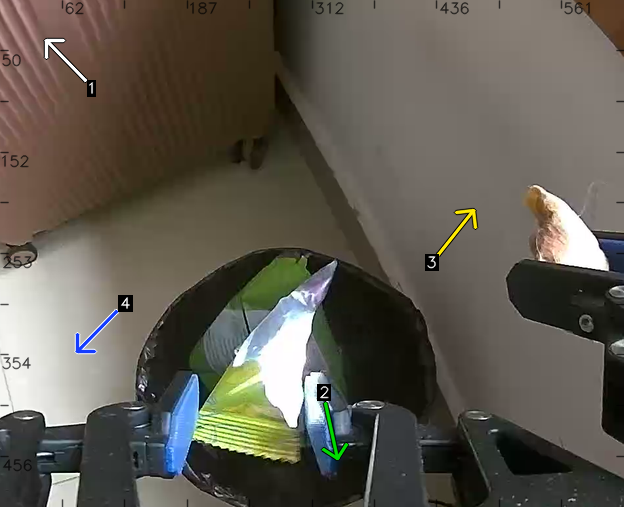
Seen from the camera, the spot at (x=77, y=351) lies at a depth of 68 centimeters.
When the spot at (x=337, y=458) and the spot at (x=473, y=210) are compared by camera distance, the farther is the spot at (x=473, y=210).
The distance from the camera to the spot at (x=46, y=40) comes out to 40 centimeters.
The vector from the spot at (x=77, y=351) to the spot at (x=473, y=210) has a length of 59 centimeters.
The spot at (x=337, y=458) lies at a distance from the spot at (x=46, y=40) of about 48 centimeters.
